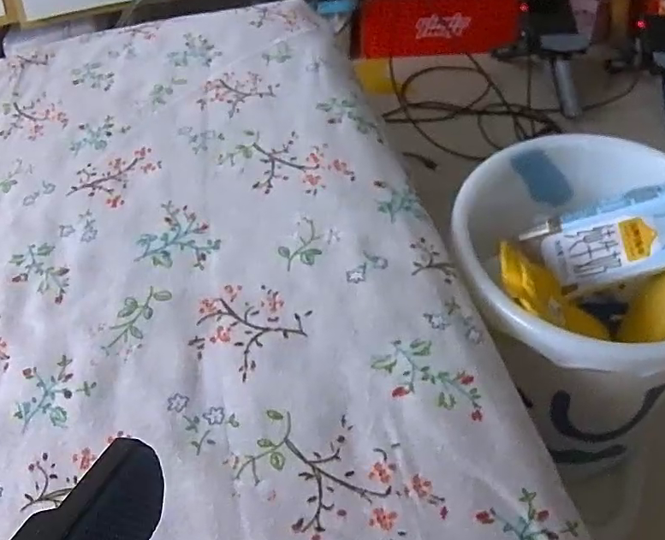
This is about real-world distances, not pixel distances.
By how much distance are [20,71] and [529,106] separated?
0.775 metres

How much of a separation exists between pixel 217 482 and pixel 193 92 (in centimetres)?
30.1

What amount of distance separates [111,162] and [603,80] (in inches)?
36.09

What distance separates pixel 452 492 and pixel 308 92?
0.301 m

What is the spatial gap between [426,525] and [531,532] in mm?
43

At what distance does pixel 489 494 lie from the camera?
0.227 meters

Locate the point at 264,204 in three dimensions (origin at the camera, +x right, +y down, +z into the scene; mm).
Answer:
(-40, -38, 348)

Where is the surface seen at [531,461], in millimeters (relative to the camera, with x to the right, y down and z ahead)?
(83, 84, 235)

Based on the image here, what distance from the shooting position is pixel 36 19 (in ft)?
2.655

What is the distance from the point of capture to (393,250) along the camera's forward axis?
0.319 meters

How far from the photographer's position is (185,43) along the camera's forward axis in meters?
0.483

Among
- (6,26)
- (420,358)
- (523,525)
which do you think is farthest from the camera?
(6,26)

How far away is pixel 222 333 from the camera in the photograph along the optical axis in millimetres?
290

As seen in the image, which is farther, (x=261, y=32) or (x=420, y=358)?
(x=261, y=32)

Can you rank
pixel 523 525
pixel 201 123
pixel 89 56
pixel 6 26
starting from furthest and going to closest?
pixel 6 26, pixel 89 56, pixel 201 123, pixel 523 525

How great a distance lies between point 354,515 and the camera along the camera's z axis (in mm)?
226

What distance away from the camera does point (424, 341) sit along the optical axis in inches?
10.97

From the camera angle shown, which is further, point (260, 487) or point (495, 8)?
point (495, 8)

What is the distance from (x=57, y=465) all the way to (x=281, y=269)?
154 millimetres

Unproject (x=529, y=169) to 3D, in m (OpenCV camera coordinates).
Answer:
(0.138, -0.071, 0.397)

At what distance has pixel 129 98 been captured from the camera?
435 mm

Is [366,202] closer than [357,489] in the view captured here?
No

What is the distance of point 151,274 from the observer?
31.8cm
